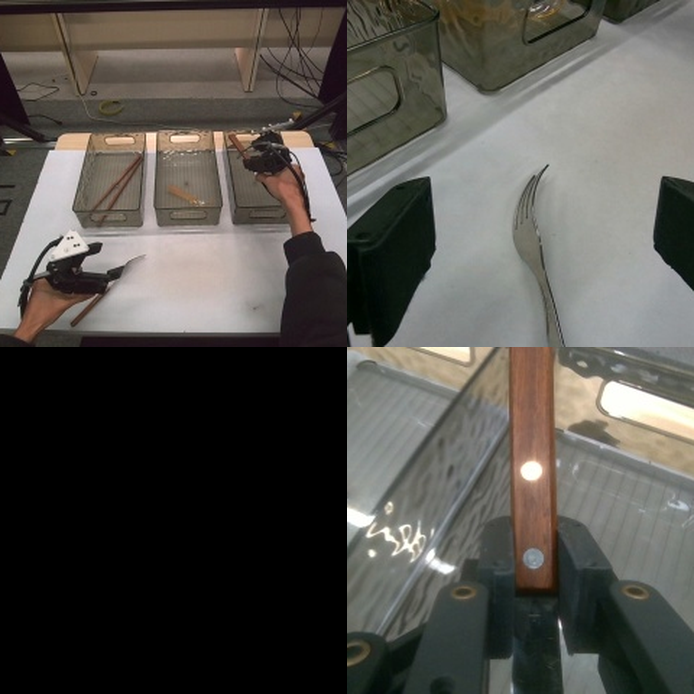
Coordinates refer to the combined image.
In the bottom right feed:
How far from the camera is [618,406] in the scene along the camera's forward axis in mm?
218

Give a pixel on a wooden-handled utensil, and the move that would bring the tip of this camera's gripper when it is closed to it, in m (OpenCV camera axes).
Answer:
(532, 470), offset (0.001, -0.021, -0.023)

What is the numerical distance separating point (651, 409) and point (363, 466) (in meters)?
0.208

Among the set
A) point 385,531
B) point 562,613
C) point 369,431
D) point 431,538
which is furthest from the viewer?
point 369,431

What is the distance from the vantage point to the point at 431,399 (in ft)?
0.867

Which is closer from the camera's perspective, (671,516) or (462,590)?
(462,590)

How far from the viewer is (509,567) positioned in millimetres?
75

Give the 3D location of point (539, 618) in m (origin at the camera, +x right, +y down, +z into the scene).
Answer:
(0.005, 0.026, 0.084)

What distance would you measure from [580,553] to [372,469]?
20.3cm

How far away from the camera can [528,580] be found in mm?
89

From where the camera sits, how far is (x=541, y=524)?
9.0 cm

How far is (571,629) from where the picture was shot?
0.077 metres

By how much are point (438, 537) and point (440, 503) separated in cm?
2.6

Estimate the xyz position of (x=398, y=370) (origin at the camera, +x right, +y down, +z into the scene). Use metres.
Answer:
(-0.109, -0.134, 0.275)

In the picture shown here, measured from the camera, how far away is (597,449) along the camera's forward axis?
0.248m

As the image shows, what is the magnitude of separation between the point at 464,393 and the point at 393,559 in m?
0.097

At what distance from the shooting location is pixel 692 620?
7.73 inches

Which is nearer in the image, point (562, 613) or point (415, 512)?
point (562, 613)
